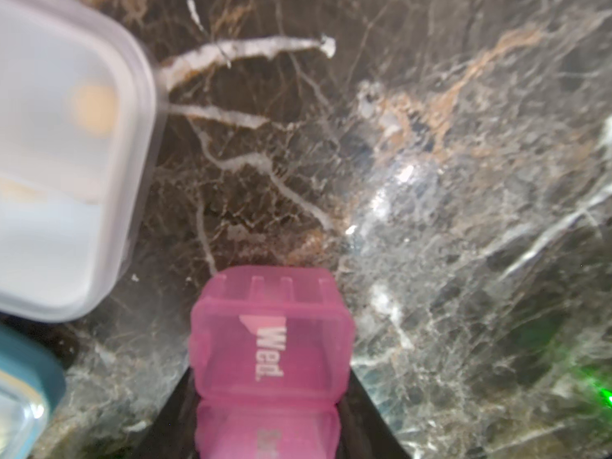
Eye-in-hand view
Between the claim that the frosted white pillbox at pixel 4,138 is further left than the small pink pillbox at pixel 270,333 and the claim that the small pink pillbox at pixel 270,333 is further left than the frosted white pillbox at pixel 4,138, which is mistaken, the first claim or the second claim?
the second claim
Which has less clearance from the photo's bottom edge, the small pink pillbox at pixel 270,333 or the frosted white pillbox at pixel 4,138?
the small pink pillbox
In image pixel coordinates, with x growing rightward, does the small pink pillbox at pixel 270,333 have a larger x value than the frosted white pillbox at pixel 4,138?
yes
